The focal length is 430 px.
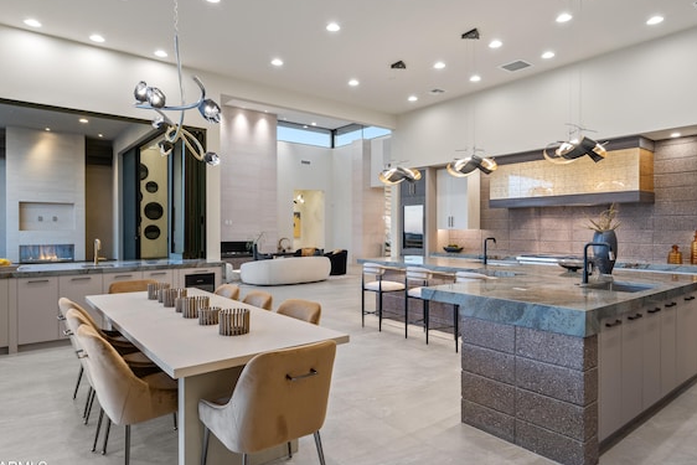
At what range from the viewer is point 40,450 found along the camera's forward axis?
257 cm

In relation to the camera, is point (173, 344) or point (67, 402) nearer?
point (173, 344)

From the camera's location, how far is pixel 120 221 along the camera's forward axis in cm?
937

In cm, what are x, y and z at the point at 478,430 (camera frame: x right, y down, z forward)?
(82, 126, 274)

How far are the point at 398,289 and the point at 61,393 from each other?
3492mm

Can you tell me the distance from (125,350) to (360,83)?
18.6ft

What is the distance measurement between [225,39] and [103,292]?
3.43m

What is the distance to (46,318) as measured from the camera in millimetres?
4717

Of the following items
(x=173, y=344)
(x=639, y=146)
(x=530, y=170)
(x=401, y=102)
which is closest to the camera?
(x=173, y=344)

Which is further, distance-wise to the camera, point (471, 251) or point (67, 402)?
point (471, 251)

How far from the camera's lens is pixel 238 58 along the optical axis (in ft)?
20.4

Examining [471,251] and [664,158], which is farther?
[471,251]

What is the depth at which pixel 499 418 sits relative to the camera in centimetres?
265

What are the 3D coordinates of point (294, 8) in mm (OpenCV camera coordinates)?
(-598, -2498, 4780)

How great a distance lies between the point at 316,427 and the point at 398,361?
7.84 ft

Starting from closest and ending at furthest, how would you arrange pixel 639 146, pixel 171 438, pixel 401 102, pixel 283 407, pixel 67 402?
pixel 283 407 → pixel 171 438 → pixel 67 402 → pixel 639 146 → pixel 401 102

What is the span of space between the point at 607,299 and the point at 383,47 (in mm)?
4550

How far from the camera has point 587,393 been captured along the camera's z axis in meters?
2.25

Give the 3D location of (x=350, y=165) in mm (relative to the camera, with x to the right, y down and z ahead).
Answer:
(68, -2216, 14236)

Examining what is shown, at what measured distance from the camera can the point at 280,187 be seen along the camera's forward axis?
13.7 metres

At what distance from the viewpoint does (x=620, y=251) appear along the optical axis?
20.6ft

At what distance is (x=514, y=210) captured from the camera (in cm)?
770

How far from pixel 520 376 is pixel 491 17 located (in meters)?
4.17
